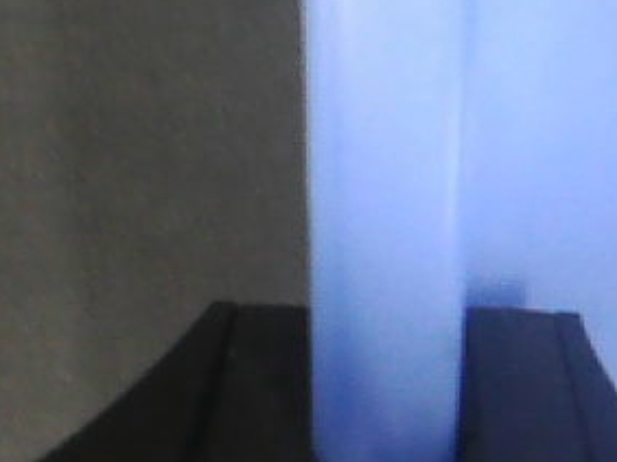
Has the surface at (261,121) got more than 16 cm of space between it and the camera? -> yes
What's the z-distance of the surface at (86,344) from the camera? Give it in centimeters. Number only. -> 36.2
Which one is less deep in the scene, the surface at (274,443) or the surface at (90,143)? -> surface at (274,443)
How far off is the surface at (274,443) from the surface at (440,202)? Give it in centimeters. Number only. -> 2.6
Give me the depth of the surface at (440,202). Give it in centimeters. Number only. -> 9.6
